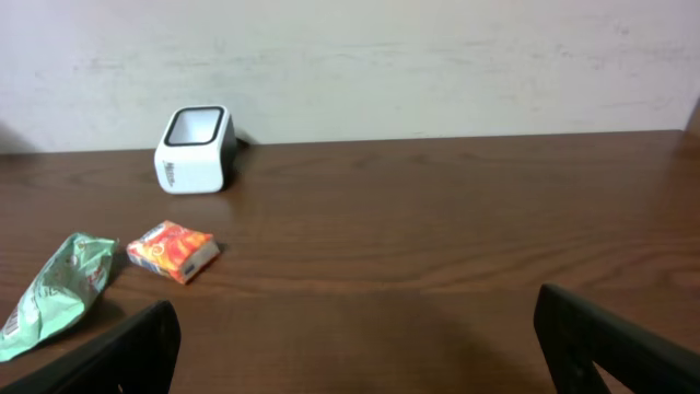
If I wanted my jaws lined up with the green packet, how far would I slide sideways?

9.2 inches left

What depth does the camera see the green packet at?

Approx. 11.6 inches

